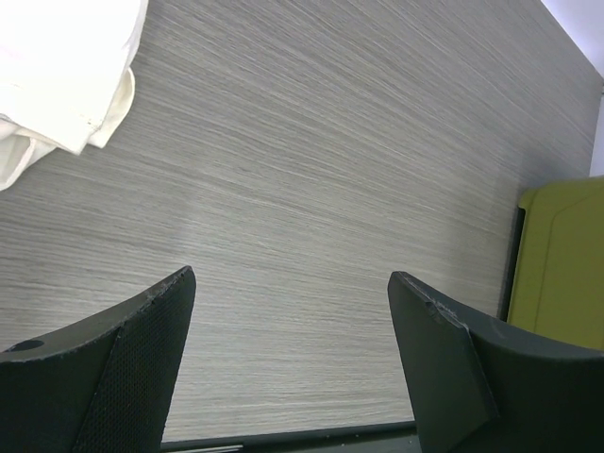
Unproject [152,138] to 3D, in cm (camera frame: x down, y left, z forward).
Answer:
(-7.3, 12.1, 29.6)

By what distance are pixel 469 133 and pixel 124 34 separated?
46.4 centimetres

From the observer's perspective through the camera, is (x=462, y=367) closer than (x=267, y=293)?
Yes

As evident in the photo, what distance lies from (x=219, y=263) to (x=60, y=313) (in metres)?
0.124

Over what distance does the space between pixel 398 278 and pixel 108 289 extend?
23.9cm

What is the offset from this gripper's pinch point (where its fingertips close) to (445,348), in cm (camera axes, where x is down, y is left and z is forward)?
(1.2, -3.9, -5.8)

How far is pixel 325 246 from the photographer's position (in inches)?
15.62

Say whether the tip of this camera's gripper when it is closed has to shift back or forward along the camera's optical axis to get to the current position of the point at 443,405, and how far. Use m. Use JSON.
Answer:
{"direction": "back", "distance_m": 0.056}

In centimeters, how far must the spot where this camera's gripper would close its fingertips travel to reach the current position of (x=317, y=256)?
24.4

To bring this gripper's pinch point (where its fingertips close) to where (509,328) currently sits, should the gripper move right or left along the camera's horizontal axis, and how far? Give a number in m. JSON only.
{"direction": "right", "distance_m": 0.050}

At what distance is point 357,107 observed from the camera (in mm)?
412

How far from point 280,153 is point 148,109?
12.4 cm

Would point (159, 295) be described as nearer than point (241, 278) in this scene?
Yes

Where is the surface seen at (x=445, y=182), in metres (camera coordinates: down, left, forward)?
(-0.063, -0.196, 0.506)

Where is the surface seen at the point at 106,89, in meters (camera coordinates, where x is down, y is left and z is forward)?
(-0.089, 0.125, 0.233)

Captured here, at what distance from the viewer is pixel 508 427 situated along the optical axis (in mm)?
68

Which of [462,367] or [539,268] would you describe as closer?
[462,367]

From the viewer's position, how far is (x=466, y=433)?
82 millimetres

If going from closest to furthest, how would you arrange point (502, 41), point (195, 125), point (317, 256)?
point (195, 125), point (317, 256), point (502, 41)

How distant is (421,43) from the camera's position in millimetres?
467

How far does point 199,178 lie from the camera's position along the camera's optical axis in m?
0.319

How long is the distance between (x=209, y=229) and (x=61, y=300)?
122mm

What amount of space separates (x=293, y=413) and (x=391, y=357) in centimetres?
14.7

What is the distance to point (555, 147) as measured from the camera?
0.681 meters

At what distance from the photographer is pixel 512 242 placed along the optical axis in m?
0.610

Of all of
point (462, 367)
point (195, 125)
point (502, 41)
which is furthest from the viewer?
point (502, 41)

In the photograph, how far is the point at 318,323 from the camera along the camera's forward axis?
0.397 metres
